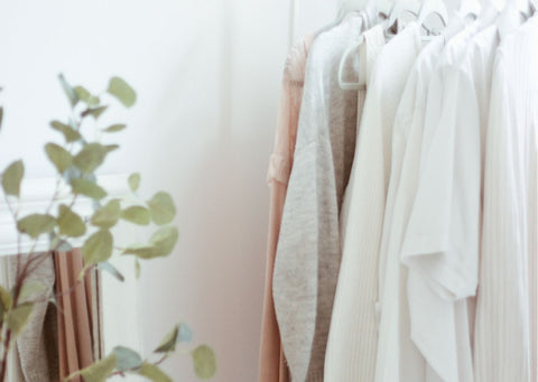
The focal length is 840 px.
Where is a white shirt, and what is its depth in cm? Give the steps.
Location: (445, 219)
Opposite edges: (442, 376), (455, 37)
Size in pixels = √((455 − 442)² + (376 − 37)²) = 339 px
Real size ≈ 61.6 cm
Distance from the camera = focal length × real size ÷ size in pixels = 840 × 61.6 ÷ 339 = 152.6 cm
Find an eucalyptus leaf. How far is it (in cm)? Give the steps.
Location: (36, 224)
Opposite edges: (17, 226), (55, 223)
Size in pixels = √((55 − 17)² + (226 − 223)²) = 38 px
Real size ≈ 5.2 cm
Distance from the camera = focal length × real size ÷ size in pixels = 840 × 5.2 ÷ 38 = 114.9 cm
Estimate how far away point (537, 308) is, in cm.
155.1
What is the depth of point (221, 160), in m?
1.99
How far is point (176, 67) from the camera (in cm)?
186.4
